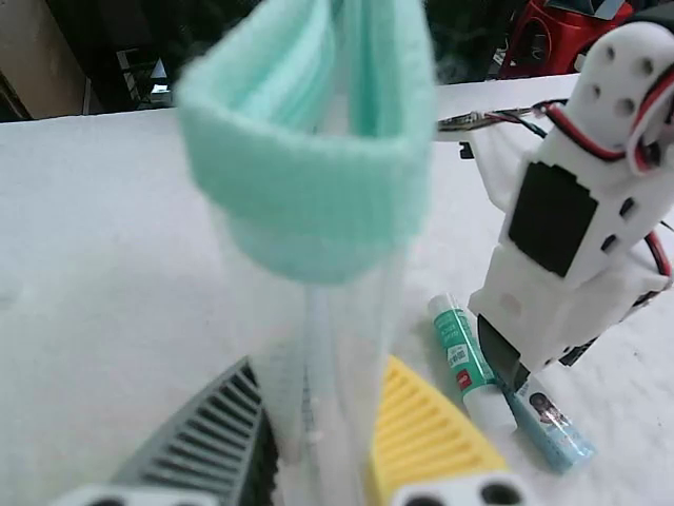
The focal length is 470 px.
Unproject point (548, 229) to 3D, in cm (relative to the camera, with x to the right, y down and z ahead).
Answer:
(6.8, -0.8, 15.3)

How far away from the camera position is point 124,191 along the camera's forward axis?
35.8 cm

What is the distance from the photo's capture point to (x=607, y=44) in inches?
4.65

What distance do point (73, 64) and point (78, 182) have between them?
3.318 ft

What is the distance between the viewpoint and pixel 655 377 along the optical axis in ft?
0.870

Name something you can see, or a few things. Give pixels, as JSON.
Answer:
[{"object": "pouch", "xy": [317, 179]}]

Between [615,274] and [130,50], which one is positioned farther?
[130,50]

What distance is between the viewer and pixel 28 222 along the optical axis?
331 millimetres

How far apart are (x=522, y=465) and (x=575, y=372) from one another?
0.218 ft

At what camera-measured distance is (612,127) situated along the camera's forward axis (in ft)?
0.408

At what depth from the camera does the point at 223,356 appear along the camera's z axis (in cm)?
26.5

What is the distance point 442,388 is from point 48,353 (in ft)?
0.711

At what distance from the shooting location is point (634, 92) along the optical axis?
4.57 inches

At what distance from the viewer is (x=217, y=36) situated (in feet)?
1.813

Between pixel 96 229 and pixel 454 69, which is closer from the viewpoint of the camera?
pixel 96 229

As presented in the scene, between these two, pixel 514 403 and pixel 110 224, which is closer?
pixel 514 403

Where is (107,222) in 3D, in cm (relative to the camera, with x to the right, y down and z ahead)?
(-16.1, -2.2, 33.4)

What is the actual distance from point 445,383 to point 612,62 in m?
0.183
